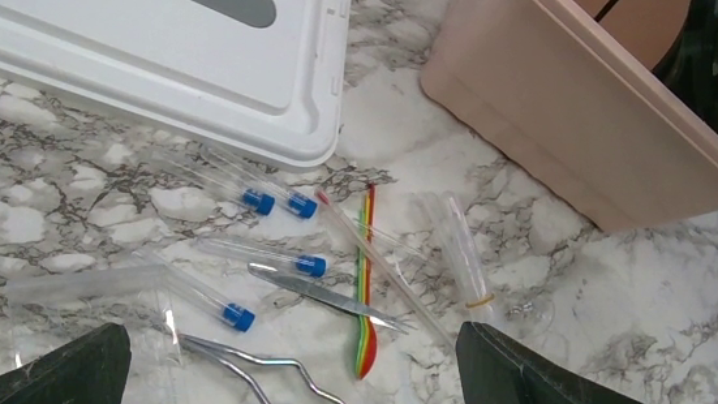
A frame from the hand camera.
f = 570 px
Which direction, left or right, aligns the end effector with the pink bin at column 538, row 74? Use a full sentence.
From the hand's current position, the pink bin at column 538, row 74 is to the right.
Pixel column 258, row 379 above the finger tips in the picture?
No.
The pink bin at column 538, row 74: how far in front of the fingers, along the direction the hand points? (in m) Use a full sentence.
Along where the gripper points, the separation between its tips and the pink bin at column 538, row 74 is 0.267 meters.
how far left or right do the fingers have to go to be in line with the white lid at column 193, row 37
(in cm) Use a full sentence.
Measured sideways from the fingers, the position of the white lid at column 193, row 37 is 7.5 centimeters left.
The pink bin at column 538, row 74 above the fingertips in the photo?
Yes.
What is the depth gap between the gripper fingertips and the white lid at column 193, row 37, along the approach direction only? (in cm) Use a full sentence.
Measured along the approach axis, the fingertips are short of the white lid at column 193, row 37 by 26.9 centimeters.
